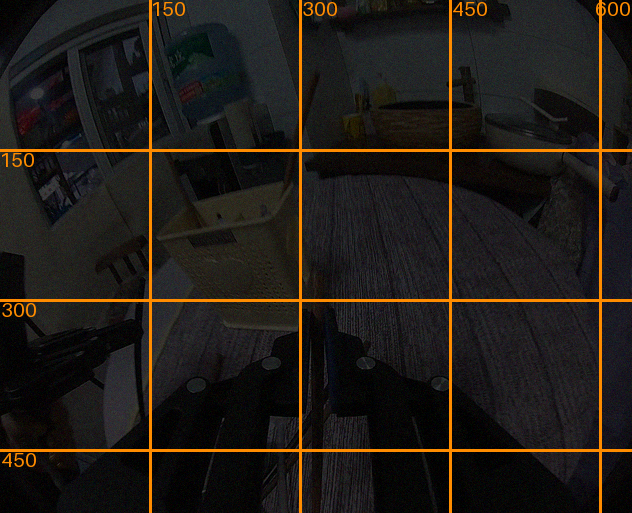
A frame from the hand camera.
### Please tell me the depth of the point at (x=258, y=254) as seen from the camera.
20.1 cm

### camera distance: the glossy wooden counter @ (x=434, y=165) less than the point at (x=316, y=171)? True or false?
true

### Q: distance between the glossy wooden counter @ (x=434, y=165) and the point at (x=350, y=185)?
24.7 cm

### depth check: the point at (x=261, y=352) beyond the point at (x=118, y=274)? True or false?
false

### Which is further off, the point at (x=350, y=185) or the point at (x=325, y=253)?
the point at (x=350, y=185)

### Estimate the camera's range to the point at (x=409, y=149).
62.8 cm

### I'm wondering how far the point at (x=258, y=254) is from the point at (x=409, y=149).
61.8 cm

